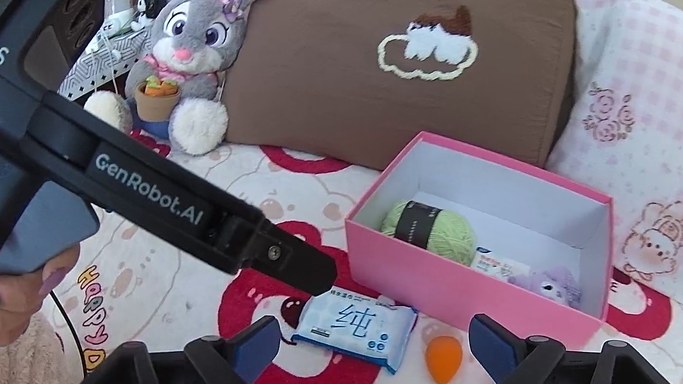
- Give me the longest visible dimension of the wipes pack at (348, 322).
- Roughly 0.126 m.
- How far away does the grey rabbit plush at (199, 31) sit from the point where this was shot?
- Somewhere near 0.533 m.
